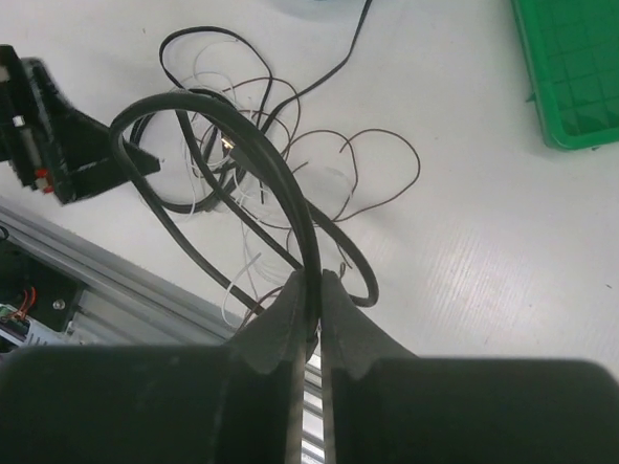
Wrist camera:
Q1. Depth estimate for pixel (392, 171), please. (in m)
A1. About 0.430 m from the camera.

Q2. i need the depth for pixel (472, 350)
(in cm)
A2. It's about 40.1 cm away.

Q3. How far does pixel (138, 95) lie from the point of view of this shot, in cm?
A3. About 50.9 cm from the camera.

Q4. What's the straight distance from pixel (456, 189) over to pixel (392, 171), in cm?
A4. Close to 6.7 cm.

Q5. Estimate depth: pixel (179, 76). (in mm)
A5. Estimated at 497 mm.

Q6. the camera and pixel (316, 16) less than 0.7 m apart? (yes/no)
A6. yes

